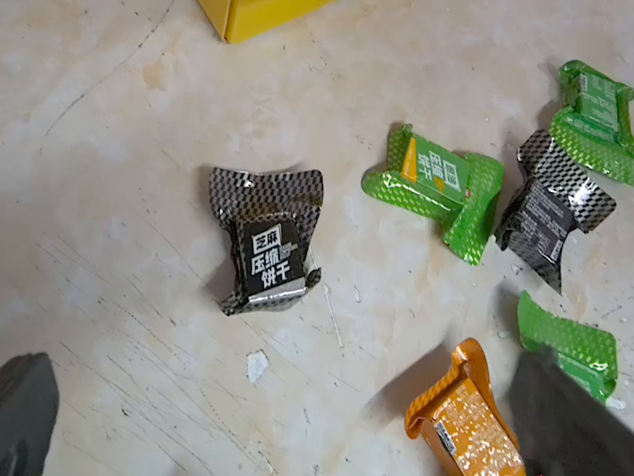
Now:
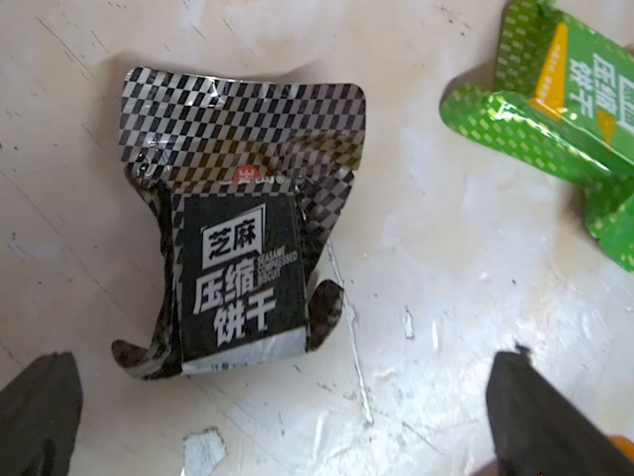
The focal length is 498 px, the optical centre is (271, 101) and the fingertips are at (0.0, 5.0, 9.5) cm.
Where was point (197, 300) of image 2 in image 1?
[253, 268]
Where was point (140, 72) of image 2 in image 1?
[216, 170]
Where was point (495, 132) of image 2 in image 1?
[389, 193]
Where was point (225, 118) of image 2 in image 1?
[256, 190]
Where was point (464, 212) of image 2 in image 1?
[379, 236]
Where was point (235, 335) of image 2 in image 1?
[272, 282]
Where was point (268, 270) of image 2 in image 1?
[284, 253]
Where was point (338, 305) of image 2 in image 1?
[320, 280]
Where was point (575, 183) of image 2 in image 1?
[435, 219]
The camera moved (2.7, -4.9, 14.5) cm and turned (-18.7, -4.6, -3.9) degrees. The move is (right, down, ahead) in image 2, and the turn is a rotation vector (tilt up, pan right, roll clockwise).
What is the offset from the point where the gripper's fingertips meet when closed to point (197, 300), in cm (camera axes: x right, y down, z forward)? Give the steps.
In image 1: (253, 268)
Lens distortion: small
With the camera's turn undone = (253, 268) rotated by (18.7, 4.6, 3.9) degrees = (288, 99)
Parallax in y = 99 - 300 = -201 px
Pixels from centre = 99 - 101 = -2 px
Depth = (focal length * move down - pixels from centre * move ahead) / parallax = (498 * (-4.9) - (-2) * 14.5) / (-201) = (-2440.2 - (-29)) / (-201) = -2411.2 / (-201) = 12.0 cm
Right of the camera: about -1.8 cm
Down from the camera: about 4.5 cm
From the fingertips = (right, down, depth) - fingertips = (-1.8, 4.5, 12.0) - (0.0, 5.0, 9.5) = (-1.8, -0.5, 2.5) cm
Would closing now pinch that exact spot? no
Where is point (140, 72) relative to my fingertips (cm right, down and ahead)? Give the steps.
In image 1: (216, 170)
Lens distortion: small
With the camera's turn undone = (216, 170) rotated by (18.7, 4.6, 3.9) degrees = (257, 3)
Parallax in x = 257 - 140 = 117 px
Pixels from centre = 257 - 271 = -14 px
Depth = (focal length * move right - pixels from centre * move ahead) / parallax = (498 * 2.7 - (-14) * 14.5) / 117 = (1344.6 - (-203)) / 117 = 1547.6 / 117 = 13.2 cm
Right of the camera = (x - centre x) * depth / focal length = (140 - 271) * 13.2 / 498 = -3.5 cm
Down from the camera = (y - centre y) * depth / focal length = (72 - 101) * 13.2 / 498 = -0.8 cm
From the fingertips = (right, down, depth) - fingertips = (-3.5, -0.8, 13.2) - (0.0, 5.0, 9.5) = (-3.5, -5.8, 3.7) cm
Would closing now pinch that exact spot? no
